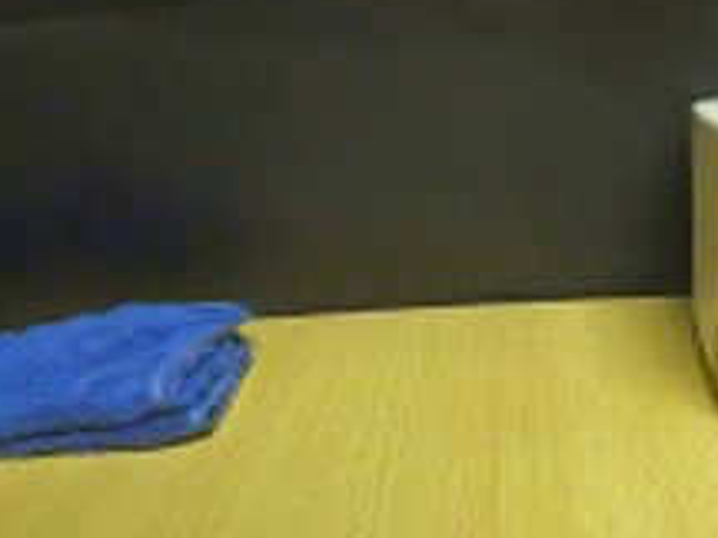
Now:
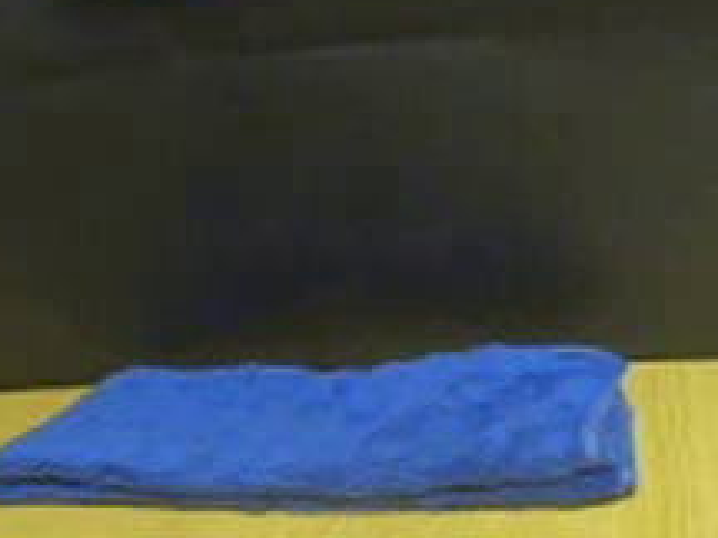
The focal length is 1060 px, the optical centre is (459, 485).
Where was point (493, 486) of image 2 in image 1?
[70, 431]
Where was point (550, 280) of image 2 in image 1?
[193, 241]
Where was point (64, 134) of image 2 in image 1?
out of view
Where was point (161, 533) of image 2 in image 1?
out of view
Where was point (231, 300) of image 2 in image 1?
out of view
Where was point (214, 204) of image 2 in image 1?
out of view
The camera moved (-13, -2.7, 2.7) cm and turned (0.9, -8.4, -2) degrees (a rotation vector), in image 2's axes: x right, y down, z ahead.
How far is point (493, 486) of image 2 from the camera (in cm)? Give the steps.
Same point in image 1: (70, 431)
Lens distortion: too large to triangulate
Depth by eye ≈ 50.8 cm
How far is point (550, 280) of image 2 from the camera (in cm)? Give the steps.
Same point in image 1: (193, 241)
Lens distortion: too large to triangulate
Depth by eye ≈ 61.2 cm
